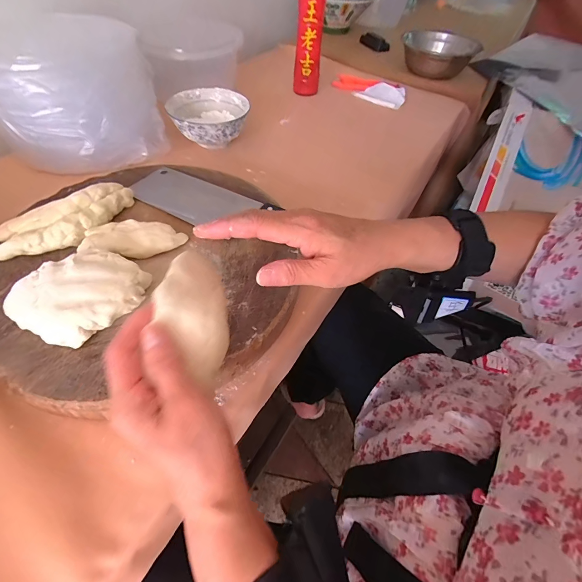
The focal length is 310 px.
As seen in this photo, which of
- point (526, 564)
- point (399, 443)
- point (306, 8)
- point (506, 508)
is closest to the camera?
point (526, 564)

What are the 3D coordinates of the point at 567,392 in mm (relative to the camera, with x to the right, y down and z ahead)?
(186, 68, 209)

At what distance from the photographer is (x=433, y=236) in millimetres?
265

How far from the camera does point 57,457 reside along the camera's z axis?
0.26m

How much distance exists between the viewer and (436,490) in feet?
0.81

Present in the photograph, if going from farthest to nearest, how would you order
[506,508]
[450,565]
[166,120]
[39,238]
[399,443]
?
1. [166,120]
2. [39,238]
3. [399,443]
4. [450,565]
5. [506,508]

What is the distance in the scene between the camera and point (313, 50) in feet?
2.31

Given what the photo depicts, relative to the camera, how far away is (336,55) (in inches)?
37.17

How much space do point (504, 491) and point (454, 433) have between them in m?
0.08

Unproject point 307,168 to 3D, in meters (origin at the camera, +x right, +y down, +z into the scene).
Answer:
(0.046, -0.339, 0.865)

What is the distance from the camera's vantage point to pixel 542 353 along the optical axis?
9.61 inches

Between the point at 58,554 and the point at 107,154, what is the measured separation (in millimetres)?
515

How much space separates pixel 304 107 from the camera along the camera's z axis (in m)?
0.79

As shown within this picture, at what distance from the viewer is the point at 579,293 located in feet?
0.76

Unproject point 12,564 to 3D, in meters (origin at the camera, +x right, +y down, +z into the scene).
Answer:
(-0.196, 0.193, 0.220)

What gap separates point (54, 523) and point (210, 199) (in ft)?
1.19

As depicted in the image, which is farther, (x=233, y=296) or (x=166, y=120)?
(x=166, y=120)

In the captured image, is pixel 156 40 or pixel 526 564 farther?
pixel 156 40

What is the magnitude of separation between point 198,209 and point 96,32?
355 millimetres

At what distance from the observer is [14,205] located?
49.2 centimetres

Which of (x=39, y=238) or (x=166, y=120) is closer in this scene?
(x=39, y=238)

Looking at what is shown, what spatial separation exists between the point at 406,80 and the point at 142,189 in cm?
79.7

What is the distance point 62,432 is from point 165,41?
983 mm
